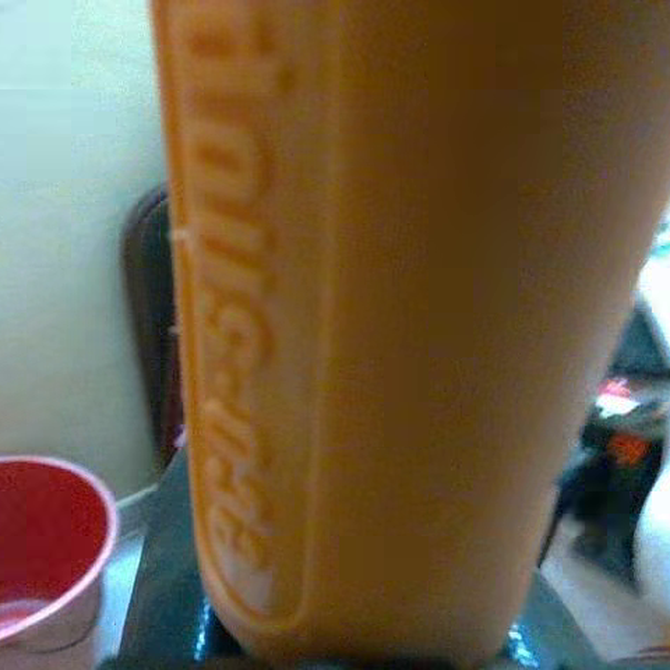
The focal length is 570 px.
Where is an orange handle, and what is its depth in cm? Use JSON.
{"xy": [390, 321], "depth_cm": 4.6}
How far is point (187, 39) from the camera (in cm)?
4.5
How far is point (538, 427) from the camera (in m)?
0.051
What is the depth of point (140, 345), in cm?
81.8
